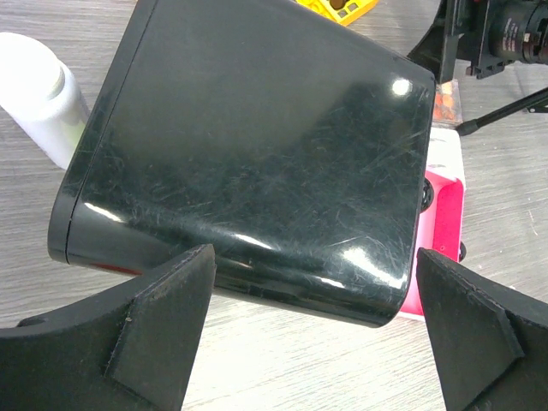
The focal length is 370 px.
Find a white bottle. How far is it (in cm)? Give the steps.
Position in the image: (33, 86)
Edges: (12, 116), (65, 66)
Size in pixels = √((65 - 12)² + (116 - 66)²) = 73 px
Actual size ≈ 4.5 cm
Distance from the camera = focal length × actual size / size in pixels = 370 × 4.5 / 73 = 22.8 cm
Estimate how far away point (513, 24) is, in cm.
34.9
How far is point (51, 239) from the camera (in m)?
0.157
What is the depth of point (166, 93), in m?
0.186
